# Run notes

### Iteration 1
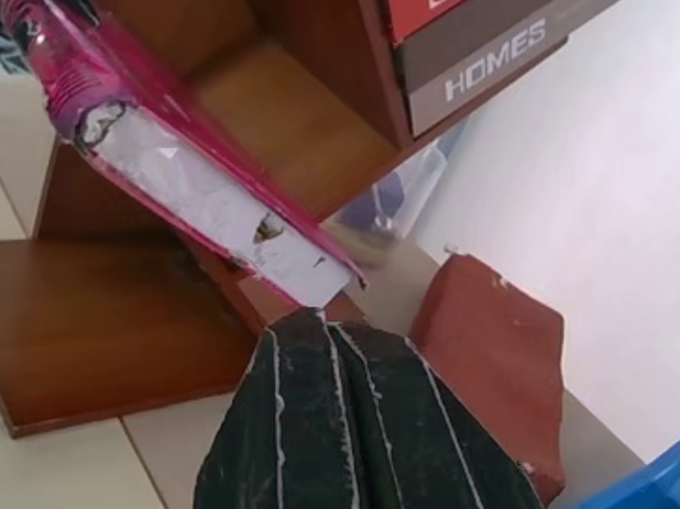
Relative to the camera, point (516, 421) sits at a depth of 538 mm.
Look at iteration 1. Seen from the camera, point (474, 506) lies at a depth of 63 mm.

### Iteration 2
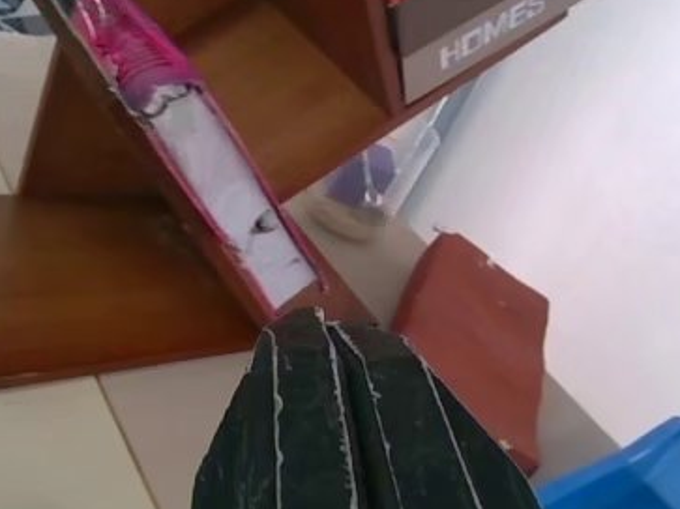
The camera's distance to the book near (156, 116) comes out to 250 mm.
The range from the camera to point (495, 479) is 67 mm.
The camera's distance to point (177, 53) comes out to 257 mm.
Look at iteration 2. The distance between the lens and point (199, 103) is 257 mm.
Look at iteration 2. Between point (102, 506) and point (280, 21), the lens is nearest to point (102, 506).
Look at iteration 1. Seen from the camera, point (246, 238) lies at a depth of 290 mm.
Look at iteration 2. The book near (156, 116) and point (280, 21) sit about 252 mm from each other.
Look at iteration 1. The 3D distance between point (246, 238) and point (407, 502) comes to 234 mm.
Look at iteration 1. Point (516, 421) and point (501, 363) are 62 mm apart.
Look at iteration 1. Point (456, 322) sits 613 mm from the camera.
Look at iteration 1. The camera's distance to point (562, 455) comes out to 590 mm.
